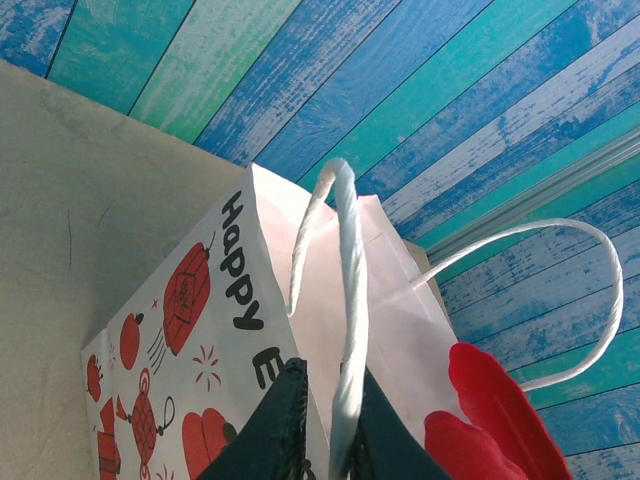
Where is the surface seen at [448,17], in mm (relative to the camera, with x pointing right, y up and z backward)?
(163, 287, -497)

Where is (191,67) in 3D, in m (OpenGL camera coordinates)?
(-0.164, 0.218, -0.489)

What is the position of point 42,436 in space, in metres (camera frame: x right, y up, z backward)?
(-0.207, -0.145, -0.286)

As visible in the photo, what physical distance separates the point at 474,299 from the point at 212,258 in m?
0.822

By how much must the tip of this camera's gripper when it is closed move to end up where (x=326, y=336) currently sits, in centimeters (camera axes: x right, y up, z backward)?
(0.3, -3.6, -18.7)

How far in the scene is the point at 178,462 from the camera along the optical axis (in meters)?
0.199

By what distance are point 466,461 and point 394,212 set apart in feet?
2.324

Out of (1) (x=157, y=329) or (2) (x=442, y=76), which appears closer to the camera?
(1) (x=157, y=329)

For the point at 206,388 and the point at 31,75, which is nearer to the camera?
the point at 206,388

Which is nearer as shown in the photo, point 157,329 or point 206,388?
point 206,388

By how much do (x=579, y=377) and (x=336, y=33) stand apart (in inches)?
28.13

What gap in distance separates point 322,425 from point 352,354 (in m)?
0.073

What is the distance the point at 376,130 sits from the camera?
2.079 feet

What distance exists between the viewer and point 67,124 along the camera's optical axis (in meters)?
0.433

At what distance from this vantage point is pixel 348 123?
61.1 cm

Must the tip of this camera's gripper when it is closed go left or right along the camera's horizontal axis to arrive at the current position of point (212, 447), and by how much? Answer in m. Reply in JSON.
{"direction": "left", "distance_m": 0.051}

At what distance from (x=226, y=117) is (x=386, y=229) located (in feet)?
1.291

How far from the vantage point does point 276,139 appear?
2.004 ft

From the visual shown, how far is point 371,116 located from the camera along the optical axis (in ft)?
1.995

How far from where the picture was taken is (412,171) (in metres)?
0.733

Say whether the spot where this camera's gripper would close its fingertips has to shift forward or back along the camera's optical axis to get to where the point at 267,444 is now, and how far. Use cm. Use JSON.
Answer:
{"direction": "back", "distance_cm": 3.9}

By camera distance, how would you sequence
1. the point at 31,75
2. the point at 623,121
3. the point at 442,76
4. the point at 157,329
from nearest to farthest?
the point at 157,329 → the point at 31,75 → the point at 442,76 → the point at 623,121

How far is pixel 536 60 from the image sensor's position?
574mm

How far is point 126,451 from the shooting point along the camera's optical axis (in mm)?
247

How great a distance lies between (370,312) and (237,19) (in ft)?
1.257

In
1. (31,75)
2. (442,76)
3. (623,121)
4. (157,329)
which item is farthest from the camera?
(623,121)

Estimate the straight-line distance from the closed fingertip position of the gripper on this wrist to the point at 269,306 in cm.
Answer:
6.7
